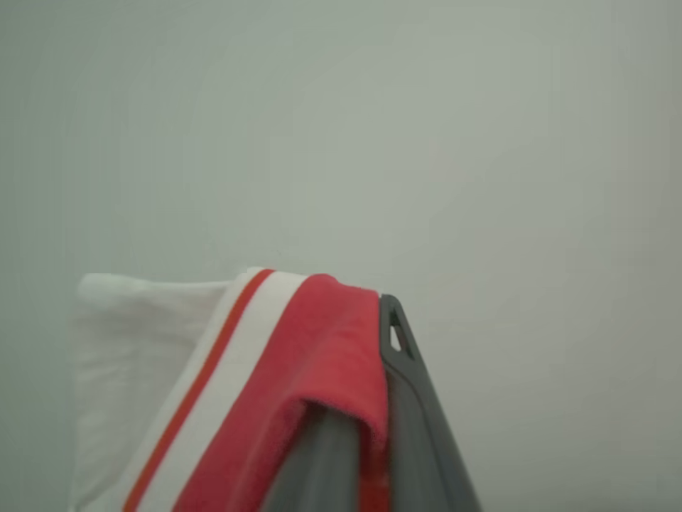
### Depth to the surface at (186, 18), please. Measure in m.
0.42

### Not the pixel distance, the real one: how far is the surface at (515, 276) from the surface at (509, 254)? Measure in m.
0.03

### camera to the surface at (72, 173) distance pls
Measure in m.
0.44

